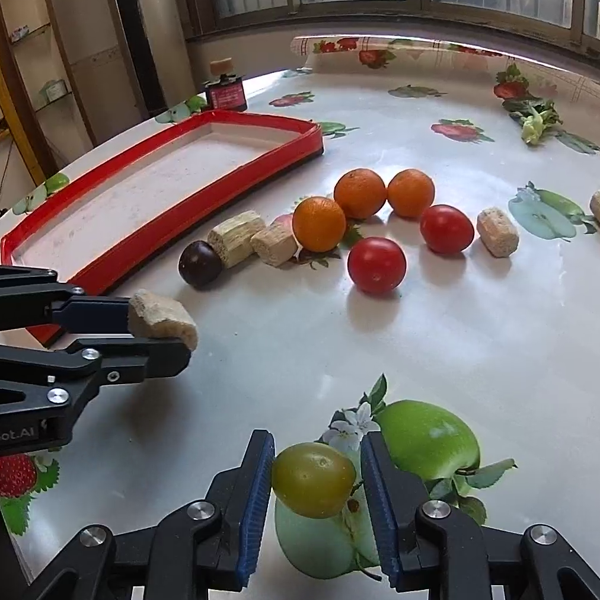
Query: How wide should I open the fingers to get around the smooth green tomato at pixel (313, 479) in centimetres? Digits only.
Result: 2.6
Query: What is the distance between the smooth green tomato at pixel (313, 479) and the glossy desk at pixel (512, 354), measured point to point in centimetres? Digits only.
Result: 12.5
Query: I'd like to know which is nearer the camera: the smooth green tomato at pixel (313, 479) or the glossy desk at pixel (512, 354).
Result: smooth green tomato
